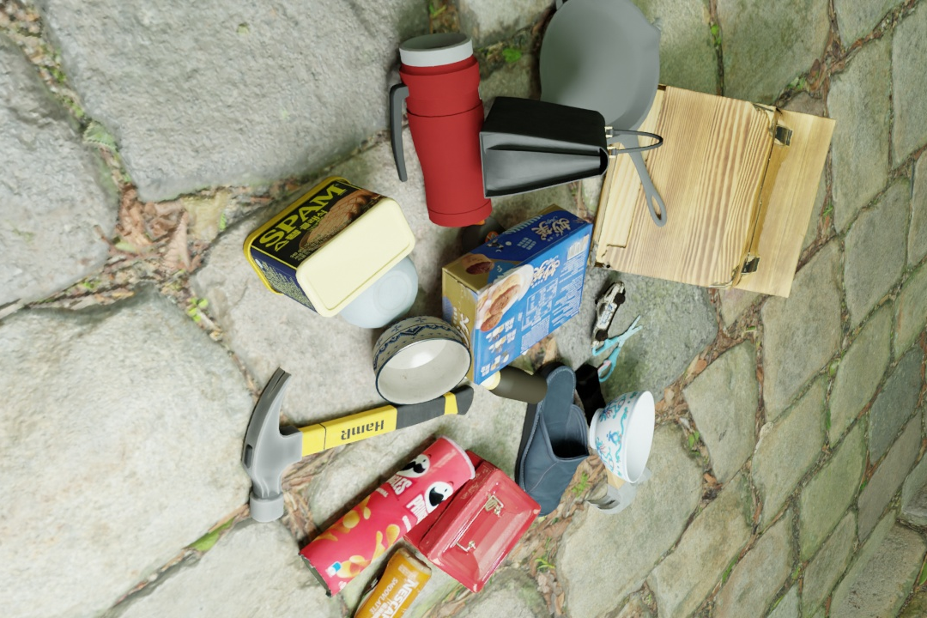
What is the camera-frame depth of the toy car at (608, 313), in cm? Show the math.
Edges: (621, 281), (591, 346)
Physical span parallel to the image plane ≈ 11.1 cm
Span in pixels = √((621 - 591)² + (346 - 281)²) = 72 px
Focal length ≈ 790 px
Depth = focal length · physical span / span in pixels = 790 · 11.1 / 72 = 121.8 cm
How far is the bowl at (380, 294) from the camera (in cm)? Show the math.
Edges: (343, 319), (413, 262)
Physical span parallel to the image plane ≈ 10.4 cm
Span in pixels = √((413 - 343)² + (319 - 262)²) = 90 px
Depth = focal length · physical span / span in pixels = 790 · 10.4 / 90 = 91.3 cm
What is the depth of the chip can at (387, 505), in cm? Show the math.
Edges: (314, 575), (463, 448)
Physical span parallel to the image plane ≈ 24.7 cm
Span in pixels = √((463 - 314)² + (575 - 448)²) = 196 px
Depth = focal length · physical span / span in pixels = 790 · 24.7 / 196 = 99.6 cm
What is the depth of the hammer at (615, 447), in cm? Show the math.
Edges: (590, 364), (608, 513)
Physical span parallel to the image plane ≈ 25.5 cm
Span in pixels = √((608 - 590)² + (513 - 364)²) = 150 px
Depth = focal length · physical span / span in pixels = 790 · 25.5 / 150 = 134.3 cm
